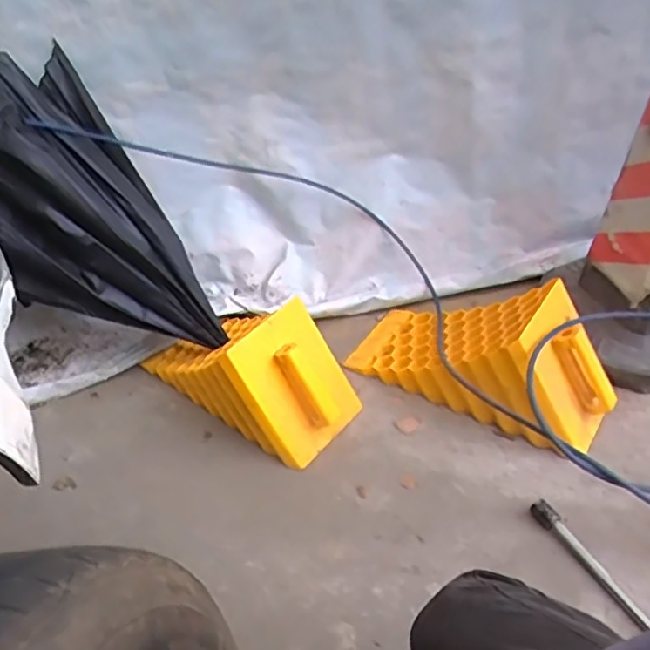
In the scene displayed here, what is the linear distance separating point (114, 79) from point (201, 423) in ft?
2.231

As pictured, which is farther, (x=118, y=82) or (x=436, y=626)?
(x=118, y=82)

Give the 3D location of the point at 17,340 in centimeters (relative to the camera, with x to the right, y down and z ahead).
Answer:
(-67.4, 3.3, 135.6)

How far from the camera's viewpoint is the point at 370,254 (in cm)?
140.1

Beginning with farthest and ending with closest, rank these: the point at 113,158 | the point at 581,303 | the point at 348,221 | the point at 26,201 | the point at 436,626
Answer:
the point at 348,221 > the point at 581,303 > the point at 113,158 > the point at 26,201 > the point at 436,626

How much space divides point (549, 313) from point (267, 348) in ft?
1.506

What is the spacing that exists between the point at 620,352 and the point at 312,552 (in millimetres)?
663

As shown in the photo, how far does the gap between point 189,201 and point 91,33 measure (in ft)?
1.229

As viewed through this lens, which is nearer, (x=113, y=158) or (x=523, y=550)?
(x=523, y=550)

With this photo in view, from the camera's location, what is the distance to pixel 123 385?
1.249m

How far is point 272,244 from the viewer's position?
137.5 cm

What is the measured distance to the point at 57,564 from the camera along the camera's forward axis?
15.19 inches

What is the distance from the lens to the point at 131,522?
1.019 meters

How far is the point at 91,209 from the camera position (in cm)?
103.2

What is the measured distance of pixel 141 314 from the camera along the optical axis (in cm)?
111.4

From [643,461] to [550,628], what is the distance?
0.562 meters

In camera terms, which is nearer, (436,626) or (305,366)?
(436,626)

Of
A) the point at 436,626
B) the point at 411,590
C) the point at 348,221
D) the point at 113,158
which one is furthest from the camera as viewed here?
the point at 348,221

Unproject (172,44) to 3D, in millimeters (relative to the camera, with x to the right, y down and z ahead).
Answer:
(-289, -530, 1169)

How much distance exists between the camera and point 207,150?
4.283 ft

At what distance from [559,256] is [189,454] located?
3.011ft

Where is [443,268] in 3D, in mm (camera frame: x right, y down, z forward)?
(267, -127, 1398)

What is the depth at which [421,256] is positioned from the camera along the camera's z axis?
1379 millimetres
